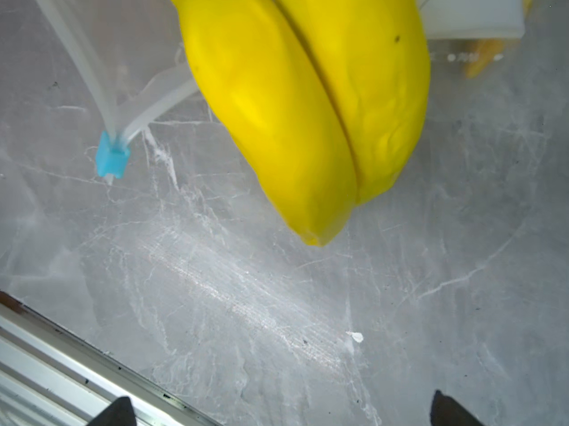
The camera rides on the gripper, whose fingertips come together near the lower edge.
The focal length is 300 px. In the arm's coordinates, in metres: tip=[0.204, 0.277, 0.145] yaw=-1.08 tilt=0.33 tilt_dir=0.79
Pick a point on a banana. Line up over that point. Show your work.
Banana: at (282, 118)
Going straight down, the gripper lands at: (303, 285)
Error right in the picture ≈ -0.001 m
Error up in the picture ≈ 0.082 m
Picture right, in the arm's axes = (cos(yaw), sin(yaw)) = (cos(-1.08), sin(-1.08)) = (0.471, -0.882)
Picture up, in the arm's axes = (-sin(yaw), cos(yaw)) = (0.882, 0.471)
Move = error right × picture right + error up × picture up = -0.001 × (0.471, -0.882) + 0.082 × (0.882, 0.471) = (0.072, 0.040) m
New position = tip + move = (0.204, 0.277) + (0.072, 0.040) = (0.276, 0.317) m
Length of the move = √(0.072² + 0.040²) = 0.082 m
Lined up before moving (within 0.02 m)? 0.082 ≥ 0.02, so no
